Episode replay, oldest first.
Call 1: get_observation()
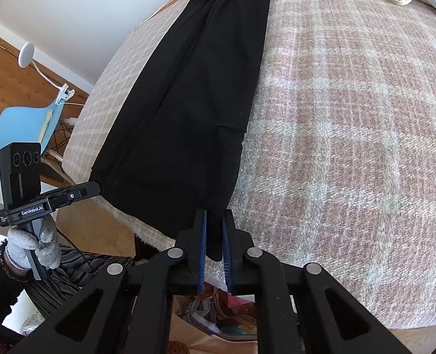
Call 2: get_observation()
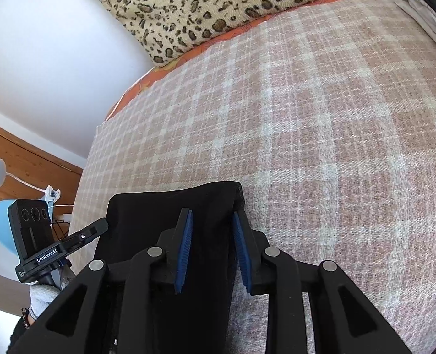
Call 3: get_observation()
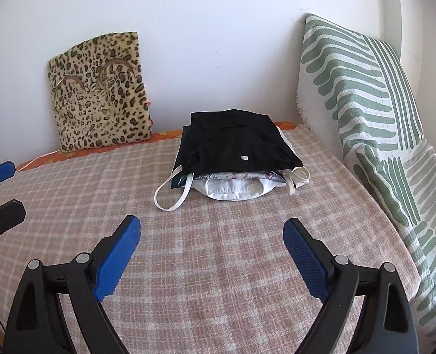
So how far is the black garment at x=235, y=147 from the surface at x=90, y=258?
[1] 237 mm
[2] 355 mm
2
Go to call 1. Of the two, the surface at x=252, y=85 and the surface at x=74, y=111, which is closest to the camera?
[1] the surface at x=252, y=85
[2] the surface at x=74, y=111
1
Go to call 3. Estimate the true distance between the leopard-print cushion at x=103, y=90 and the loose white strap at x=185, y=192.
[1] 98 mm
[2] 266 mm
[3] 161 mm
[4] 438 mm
4
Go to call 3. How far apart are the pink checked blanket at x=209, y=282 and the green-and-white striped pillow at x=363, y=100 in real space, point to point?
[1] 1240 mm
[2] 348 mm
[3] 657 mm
3
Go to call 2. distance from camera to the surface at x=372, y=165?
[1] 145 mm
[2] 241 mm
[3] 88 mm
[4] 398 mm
3
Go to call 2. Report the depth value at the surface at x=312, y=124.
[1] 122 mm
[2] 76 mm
1
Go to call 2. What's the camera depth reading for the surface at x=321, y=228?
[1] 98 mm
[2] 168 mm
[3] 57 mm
1
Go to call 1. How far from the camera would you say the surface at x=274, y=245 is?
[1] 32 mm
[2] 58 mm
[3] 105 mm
3
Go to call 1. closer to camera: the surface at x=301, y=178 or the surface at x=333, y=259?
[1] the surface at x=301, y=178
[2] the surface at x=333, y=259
2
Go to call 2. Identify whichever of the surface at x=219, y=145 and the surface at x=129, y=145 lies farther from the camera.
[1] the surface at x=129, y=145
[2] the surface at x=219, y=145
1
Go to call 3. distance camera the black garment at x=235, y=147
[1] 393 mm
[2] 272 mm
1
